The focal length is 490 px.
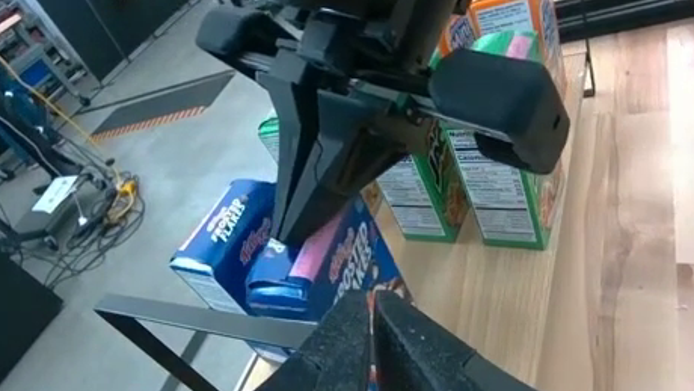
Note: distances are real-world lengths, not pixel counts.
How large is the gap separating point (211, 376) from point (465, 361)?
5.662 ft

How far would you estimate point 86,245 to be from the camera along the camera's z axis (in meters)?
2.713

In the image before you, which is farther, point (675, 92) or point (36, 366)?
point (36, 366)

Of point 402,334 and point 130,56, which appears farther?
point 130,56

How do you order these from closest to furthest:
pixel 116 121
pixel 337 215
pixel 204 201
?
pixel 337 215 < pixel 204 201 < pixel 116 121

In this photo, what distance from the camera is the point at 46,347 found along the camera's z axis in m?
2.132

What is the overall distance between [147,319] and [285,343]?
8.9 cm

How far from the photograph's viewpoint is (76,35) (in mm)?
4891

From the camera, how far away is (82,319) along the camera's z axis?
2.179m

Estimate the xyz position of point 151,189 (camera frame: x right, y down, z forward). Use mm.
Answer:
(-1182, -35, 2906)

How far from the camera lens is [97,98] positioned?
4.960 metres

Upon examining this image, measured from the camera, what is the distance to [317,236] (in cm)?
24.3

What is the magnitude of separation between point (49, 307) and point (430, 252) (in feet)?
8.035

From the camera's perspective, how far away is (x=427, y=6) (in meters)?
0.214

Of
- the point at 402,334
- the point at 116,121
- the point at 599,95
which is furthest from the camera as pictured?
the point at 116,121

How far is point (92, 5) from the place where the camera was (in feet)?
16.433

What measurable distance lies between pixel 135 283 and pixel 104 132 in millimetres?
2334

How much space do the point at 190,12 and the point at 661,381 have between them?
6.289 m

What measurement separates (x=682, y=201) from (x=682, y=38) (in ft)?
0.742

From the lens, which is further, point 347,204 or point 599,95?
point 599,95

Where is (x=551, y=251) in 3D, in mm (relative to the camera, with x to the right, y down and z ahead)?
(136, 38, 330)

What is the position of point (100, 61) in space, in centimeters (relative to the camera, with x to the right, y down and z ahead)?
(-260.8, -141.5, 511.3)

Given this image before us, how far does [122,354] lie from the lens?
188.5cm
